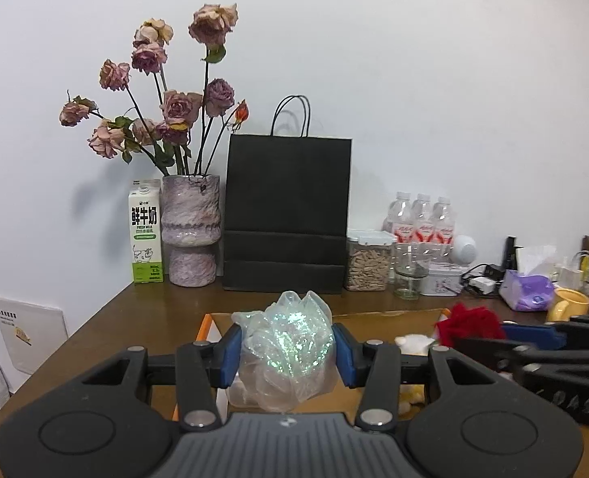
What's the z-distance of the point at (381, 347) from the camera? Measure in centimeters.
Estimated at 10 cm.
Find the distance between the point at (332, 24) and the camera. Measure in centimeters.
63 cm or so.
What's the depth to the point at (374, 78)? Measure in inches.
Its depth is about 26 in.
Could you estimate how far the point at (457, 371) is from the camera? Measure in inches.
Around 3 in.
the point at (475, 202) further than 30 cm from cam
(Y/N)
Y.
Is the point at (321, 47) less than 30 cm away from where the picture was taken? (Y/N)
N.
